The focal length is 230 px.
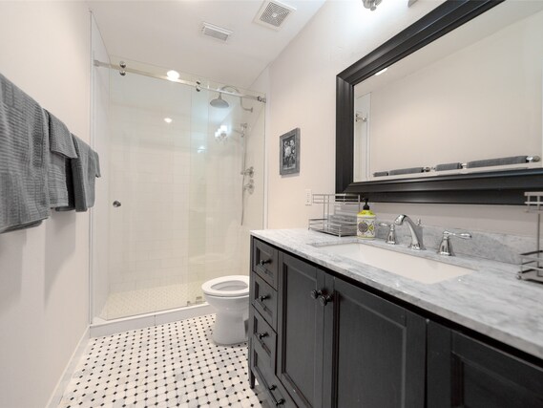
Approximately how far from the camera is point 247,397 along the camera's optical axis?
124 cm

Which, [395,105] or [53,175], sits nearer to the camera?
[53,175]

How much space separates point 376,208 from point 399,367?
864 millimetres

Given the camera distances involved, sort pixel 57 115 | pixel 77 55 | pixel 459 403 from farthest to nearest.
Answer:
1. pixel 77 55
2. pixel 57 115
3. pixel 459 403

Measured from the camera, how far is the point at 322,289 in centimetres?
77

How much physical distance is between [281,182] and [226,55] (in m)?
1.29

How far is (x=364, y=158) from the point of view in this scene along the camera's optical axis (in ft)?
4.36

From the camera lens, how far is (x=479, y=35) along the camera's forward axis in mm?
882

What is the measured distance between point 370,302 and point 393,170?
79 cm

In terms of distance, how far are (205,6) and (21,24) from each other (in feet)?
3.73

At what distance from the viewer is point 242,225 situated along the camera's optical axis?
264cm

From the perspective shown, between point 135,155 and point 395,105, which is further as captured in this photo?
point 135,155

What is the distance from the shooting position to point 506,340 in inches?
15.1

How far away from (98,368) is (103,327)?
16.6 inches

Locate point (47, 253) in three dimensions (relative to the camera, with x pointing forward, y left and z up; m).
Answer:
(1.04, 1.07, -0.24)

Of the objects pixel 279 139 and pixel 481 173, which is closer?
pixel 481 173

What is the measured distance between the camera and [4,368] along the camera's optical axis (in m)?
0.76

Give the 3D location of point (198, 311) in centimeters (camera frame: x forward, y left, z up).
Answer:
(212, 68, -99)

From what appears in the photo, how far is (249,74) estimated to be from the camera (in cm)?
251

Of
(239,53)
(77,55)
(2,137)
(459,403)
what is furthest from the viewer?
(239,53)

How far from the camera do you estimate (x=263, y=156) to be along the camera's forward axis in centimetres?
243

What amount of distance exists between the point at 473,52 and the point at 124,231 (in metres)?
2.72

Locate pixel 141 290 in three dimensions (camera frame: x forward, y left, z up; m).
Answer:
(2.34, 1.36, -0.90)
